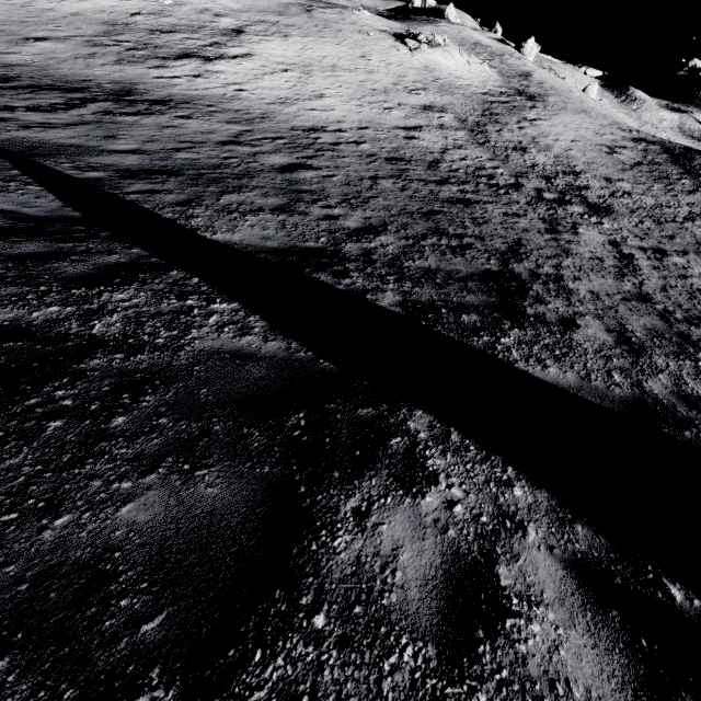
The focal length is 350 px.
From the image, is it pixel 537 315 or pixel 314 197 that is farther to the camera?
pixel 314 197

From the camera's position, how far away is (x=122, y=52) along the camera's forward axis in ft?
64.1

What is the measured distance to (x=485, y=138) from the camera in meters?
22.0

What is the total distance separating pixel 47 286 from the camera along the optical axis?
152 inches

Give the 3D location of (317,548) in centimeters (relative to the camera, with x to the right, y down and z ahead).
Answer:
(-18, 109, 192)

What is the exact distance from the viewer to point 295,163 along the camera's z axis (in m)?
12.6

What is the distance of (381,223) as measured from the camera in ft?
30.1

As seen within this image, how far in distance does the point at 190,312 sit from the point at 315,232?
4468 mm

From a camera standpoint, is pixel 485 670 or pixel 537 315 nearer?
pixel 485 670

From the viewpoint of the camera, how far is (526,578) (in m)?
2.13

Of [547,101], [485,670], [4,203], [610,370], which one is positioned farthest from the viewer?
[547,101]

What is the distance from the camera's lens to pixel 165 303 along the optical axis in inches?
162

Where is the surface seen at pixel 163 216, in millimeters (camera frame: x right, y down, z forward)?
(-3686, -2648, 6918)

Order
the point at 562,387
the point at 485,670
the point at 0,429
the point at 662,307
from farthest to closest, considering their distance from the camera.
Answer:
the point at 662,307 → the point at 562,387 → the point at 0,429 → the point at 485,670

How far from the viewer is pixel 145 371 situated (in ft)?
9.98

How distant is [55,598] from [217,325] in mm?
2852

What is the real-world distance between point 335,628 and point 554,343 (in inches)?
213

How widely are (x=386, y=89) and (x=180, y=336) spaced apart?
28.6m

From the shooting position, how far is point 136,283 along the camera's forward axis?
4.34 m

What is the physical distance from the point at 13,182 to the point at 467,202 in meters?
12.5

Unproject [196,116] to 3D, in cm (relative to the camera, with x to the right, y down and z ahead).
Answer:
(-653, -993, 1488)

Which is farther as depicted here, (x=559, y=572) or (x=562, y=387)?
(x=562, y=387)

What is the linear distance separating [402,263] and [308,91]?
19.9 metres
